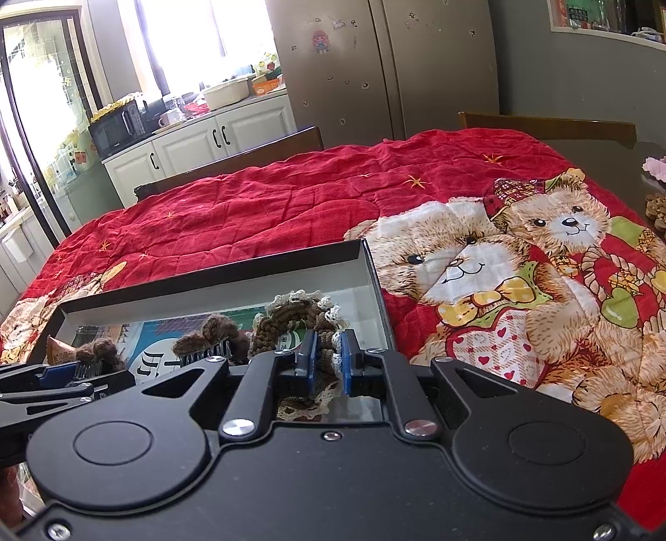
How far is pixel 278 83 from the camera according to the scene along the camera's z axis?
1497 mm

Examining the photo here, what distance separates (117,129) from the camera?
4.819 ft

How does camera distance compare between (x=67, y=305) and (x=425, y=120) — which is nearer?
(x=67, y=305)

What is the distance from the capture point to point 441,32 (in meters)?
0.931

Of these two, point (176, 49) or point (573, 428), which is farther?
point (176, 49)

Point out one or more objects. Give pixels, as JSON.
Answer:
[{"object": "scrunchie", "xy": [300, 325]}]

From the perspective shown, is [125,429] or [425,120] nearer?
[125,429]

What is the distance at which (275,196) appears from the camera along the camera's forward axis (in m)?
0.372

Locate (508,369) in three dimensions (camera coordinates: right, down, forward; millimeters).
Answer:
(96, 58, 141)

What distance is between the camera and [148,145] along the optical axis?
1535 mm

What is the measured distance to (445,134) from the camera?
1.424 ft

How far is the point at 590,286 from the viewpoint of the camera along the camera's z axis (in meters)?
0.168

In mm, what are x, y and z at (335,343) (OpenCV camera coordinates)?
(2, 35, 131)

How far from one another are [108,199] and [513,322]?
2.384m

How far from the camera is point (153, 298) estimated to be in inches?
8.93

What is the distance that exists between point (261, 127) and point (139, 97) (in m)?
0.849

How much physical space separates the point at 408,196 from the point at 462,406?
273mm

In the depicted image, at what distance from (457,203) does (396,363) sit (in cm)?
23.0
